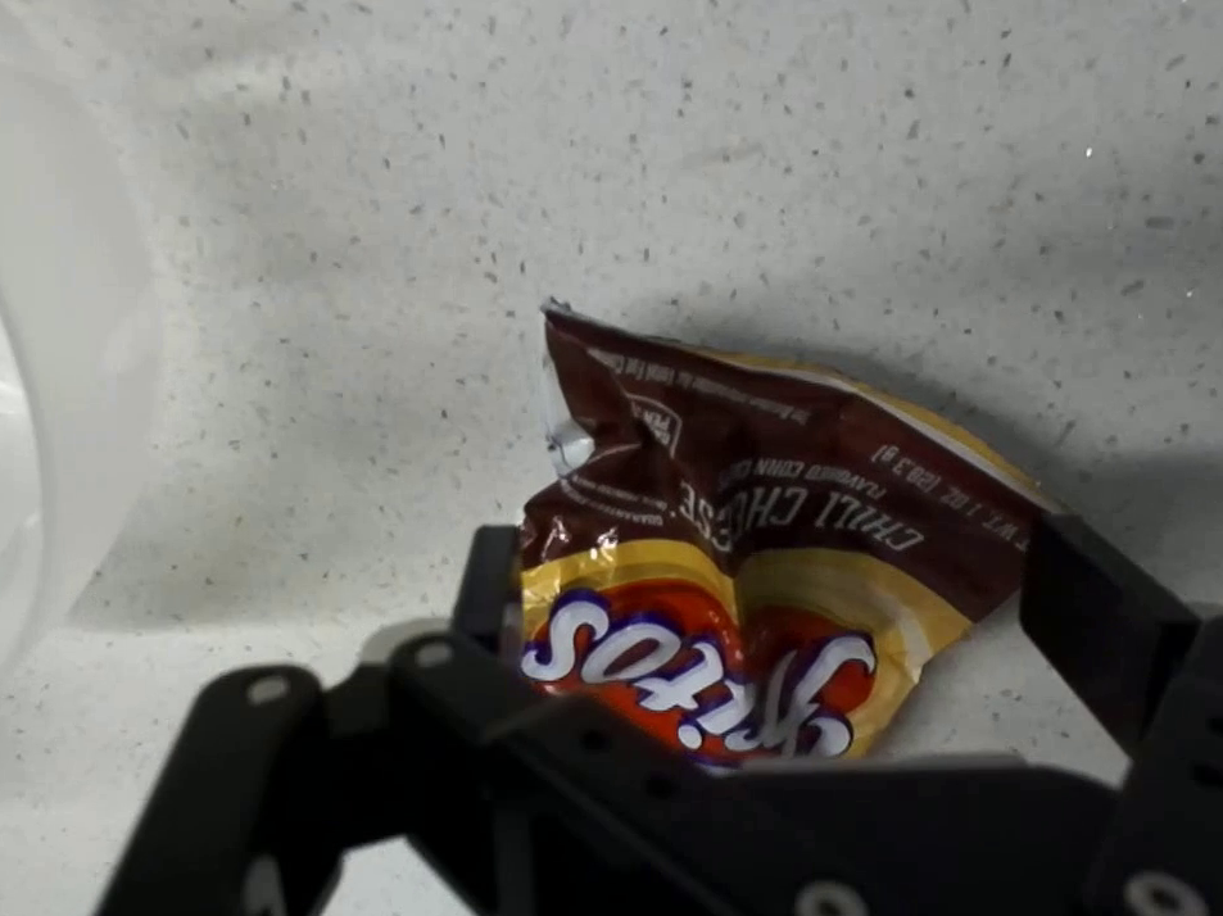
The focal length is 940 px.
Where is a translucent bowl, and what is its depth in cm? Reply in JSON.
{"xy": [81, 424], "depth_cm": 17.3}
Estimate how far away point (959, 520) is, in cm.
20.4
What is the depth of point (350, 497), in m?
0.263
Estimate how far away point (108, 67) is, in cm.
22.4
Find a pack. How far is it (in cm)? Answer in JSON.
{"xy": [718, 435], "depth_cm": 19.3}
